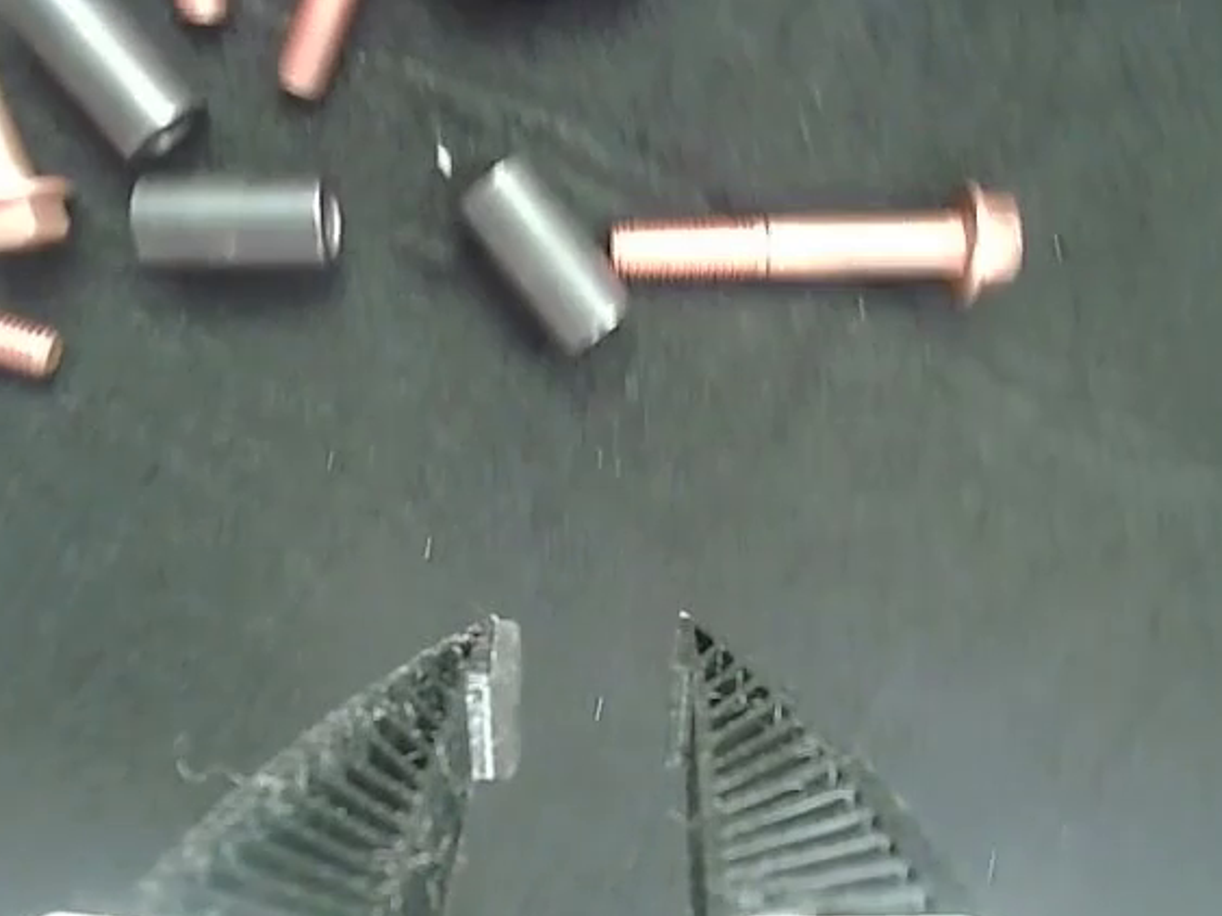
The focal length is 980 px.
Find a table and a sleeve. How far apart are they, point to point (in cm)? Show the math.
Table: at (949, 535), depth ≈ 21.3 cm
Sleeve: at (539, 252), depth ≈ 18.5 cm
Gap across the image ≈ 10.3 cm
Depth gap = 21.3 - 18.5 = 2.8 cm
Total distance = √(gap across the image² + depth gap²) = √(10.3² + 2.8²) = 10.7 cm
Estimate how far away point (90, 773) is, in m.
0.229
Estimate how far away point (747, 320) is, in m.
0.200
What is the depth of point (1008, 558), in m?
0.215
